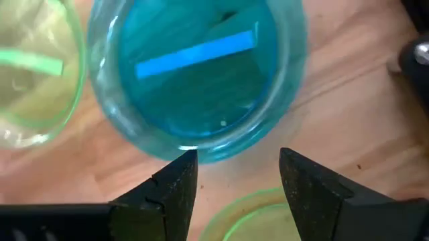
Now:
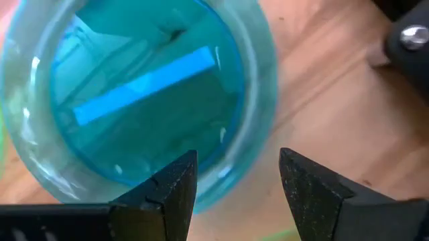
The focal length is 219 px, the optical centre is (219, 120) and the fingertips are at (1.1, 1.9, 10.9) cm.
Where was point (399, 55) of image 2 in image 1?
[409, 67]
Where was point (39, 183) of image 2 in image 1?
[105, 115]
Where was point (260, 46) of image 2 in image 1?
[294, 38]
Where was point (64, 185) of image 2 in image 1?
[123, 121]
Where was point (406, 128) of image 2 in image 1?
[405, 129]
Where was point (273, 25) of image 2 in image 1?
[311, 21]
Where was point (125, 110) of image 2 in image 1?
[175, 72]
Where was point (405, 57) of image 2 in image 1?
[414, 70]
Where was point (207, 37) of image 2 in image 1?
[252, 22]
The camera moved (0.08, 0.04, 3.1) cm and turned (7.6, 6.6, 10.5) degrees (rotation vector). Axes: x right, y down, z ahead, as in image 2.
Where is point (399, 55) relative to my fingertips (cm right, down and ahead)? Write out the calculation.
Match in image 1: (409, 67)
Lens distortion: small
With the camera's turn undone = (409, 67) rotated by (-7.6, -6.6, -10.5) degrees = (355, 72)
Shift in x = 355 - 399 = -44 px
Pixels from centre = 355 - 219 = 136 px
Depth = (focal length * move right - pixels from centre * move ahead) / shift = (219 * 0.08 - 136 * 3.1) / (-44) = (17.52 - 421.6) / (-44) = -404.08 / (-44) = 9.2 cm
Right of the camera = (x - centre x) * depth / focal length = (399 - 219) * 9.2 / 219 = 7.6 cm
Down from the camera = (y - centre y) * depth / focal length = (55 - 120) * 9.2 / 219 = -2.7 cm
Offset = (right, down, depth) - fingertips = (7.6, -2.7, 9.2) - (1.1, 1.9, 10.9) = (6.5, -4.6, -1.7) cm
Between the fingers? no
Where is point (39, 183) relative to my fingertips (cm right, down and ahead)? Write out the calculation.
Match in image 1: (105, 115)
Lens distortion: small
With the camera's turn undone = (105, 115) rotated by (-7.6, -6.6, -10.5) degrees = (73, 170)
Shift in x = 73 - 39 = 34 px
Pixels from centre = 73 - 219 = -146 px
Depth = (focal length * move right - pixels from centre * move ahead) / shift = (219 * 0.08 - (-146) * 3.1) / 34 = (17.52 - (-452.6)) / 34 = 470.12 / 34 = 13.8 cm
Right of the camera: about -11.5 cm
Down from the camera: about 4.0 cm
Offset = (right, down, depth) - fingertips = (-11.5, 4.0, 13.8) - (1.1, 1.9, 10.9) = (-12.6, 2.1, 2.9) cm
Between the fingers? no
